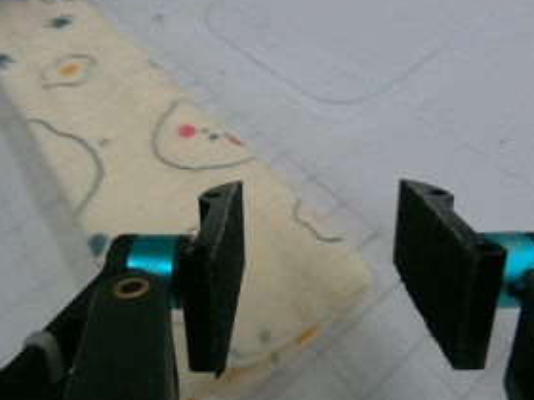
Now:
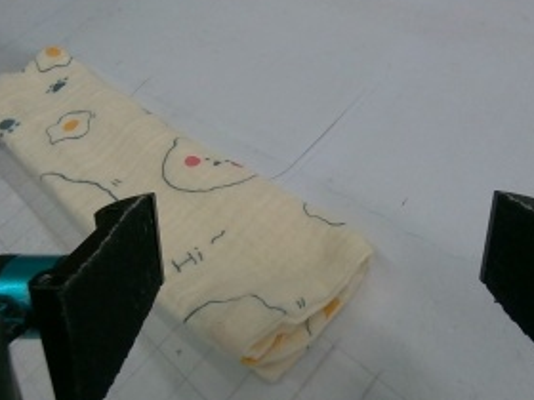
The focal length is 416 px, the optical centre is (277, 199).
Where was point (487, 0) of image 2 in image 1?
out of view
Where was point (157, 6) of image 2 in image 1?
out of view
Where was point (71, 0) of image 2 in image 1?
out of view
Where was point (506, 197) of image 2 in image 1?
on the gripper
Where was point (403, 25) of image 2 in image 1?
out of view
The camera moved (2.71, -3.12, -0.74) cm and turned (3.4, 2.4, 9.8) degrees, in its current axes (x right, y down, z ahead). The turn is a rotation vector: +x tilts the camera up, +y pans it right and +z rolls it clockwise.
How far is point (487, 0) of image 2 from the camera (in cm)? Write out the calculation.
Match in image 1: out of view, so can't triangulate
Estimated depth ≈ 26.5 cm
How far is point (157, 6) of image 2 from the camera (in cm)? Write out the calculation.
Match in image 1: out of view, so can't triangulate
Estimated depth ≈ 35.8 cm
